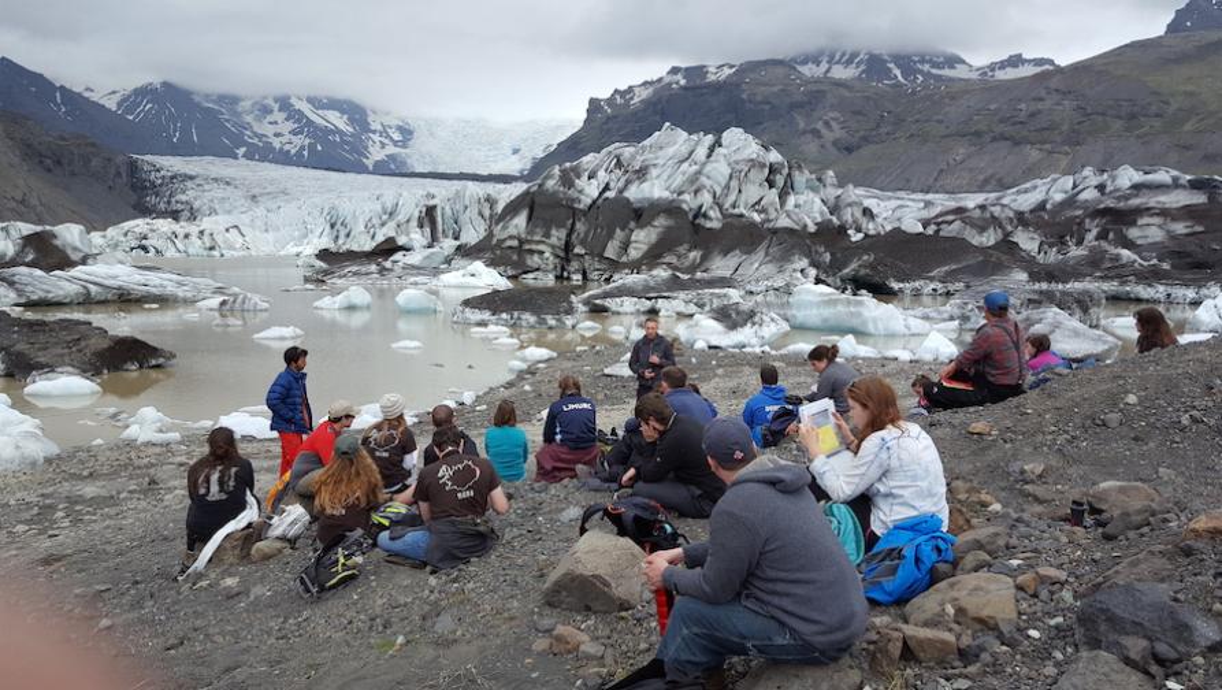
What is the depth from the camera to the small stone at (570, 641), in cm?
400.4
